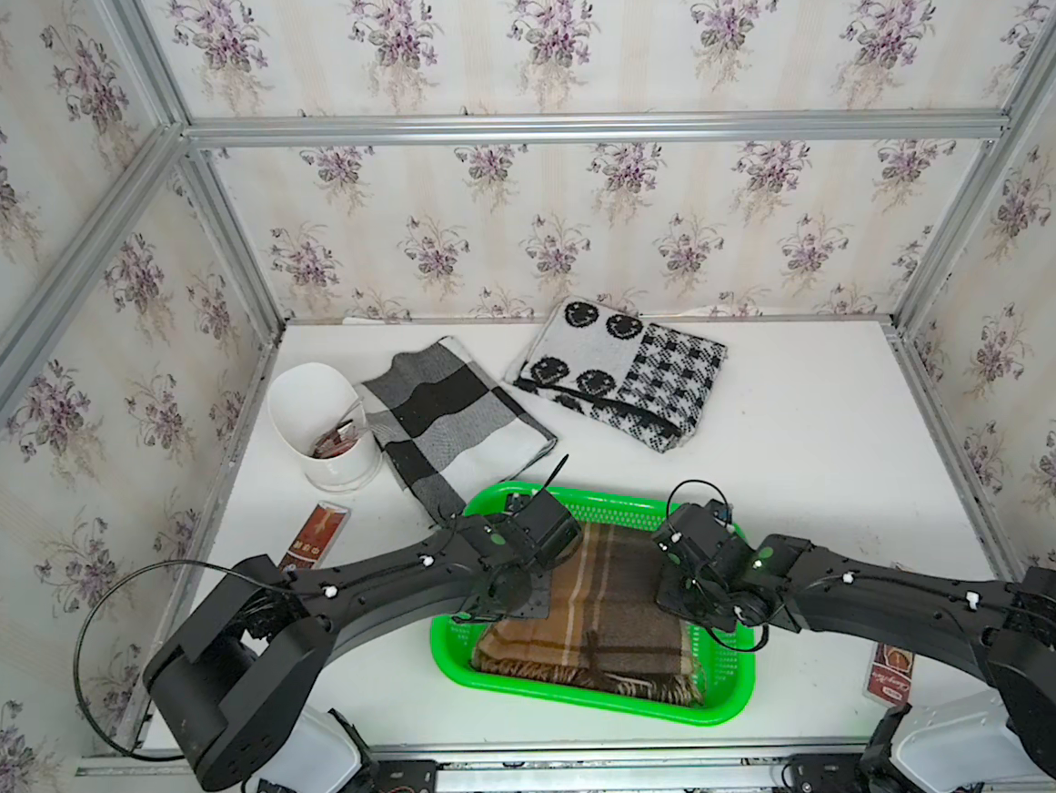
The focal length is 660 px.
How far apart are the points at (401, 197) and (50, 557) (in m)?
0.672
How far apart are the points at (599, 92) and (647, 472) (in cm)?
57.3
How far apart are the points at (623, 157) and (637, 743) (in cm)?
81.8
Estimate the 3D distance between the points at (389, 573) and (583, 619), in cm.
37.9
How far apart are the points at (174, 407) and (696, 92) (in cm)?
89.1
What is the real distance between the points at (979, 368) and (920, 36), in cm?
51.9
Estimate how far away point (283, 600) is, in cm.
47.7
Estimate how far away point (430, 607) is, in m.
0.557
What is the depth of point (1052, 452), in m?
0.930
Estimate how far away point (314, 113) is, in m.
0.968
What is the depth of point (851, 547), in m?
0.953
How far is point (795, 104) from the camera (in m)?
0.979
